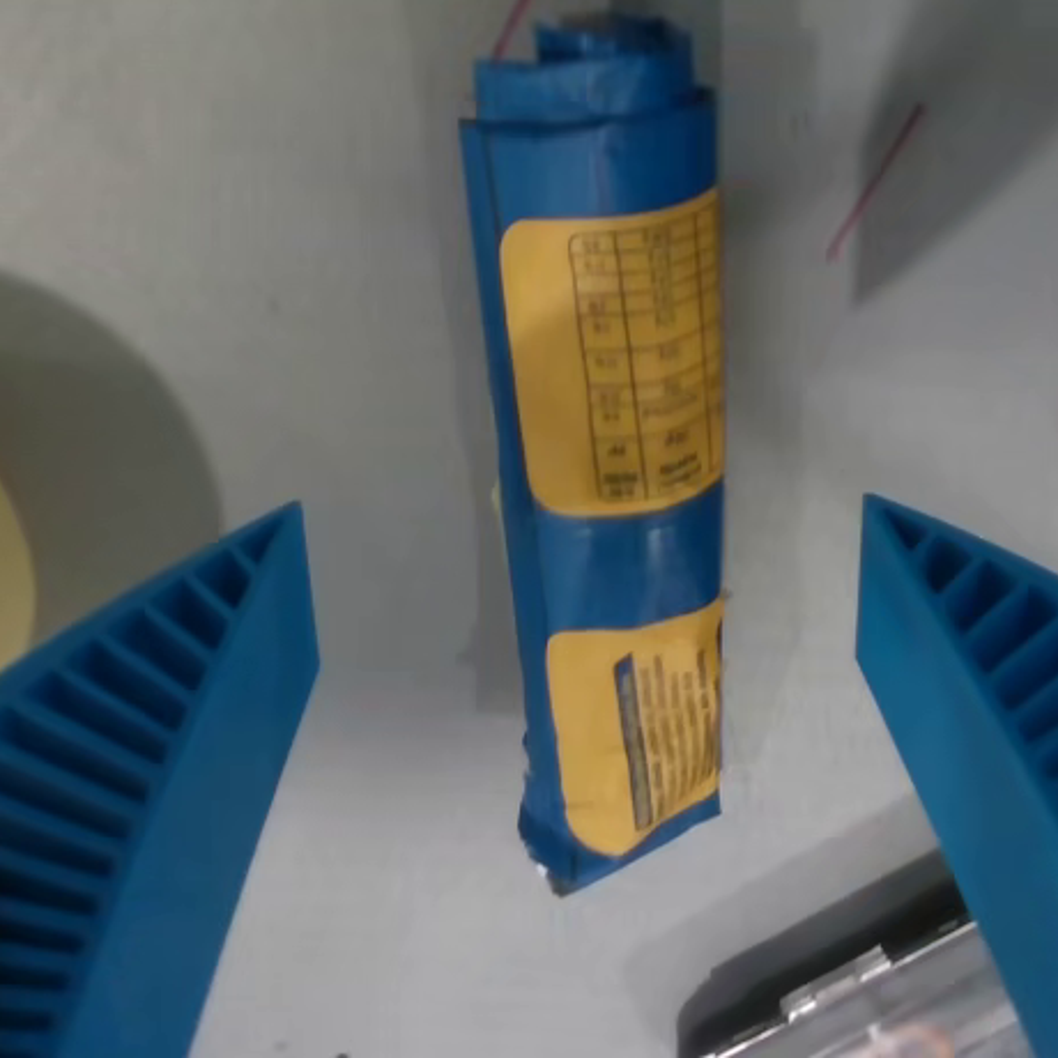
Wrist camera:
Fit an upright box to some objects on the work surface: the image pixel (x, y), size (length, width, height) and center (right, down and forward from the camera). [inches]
blue wrapped package: [589, 164]; [5.8, 1.5, 1.3]; [0.5, -0.3, 9.3] in

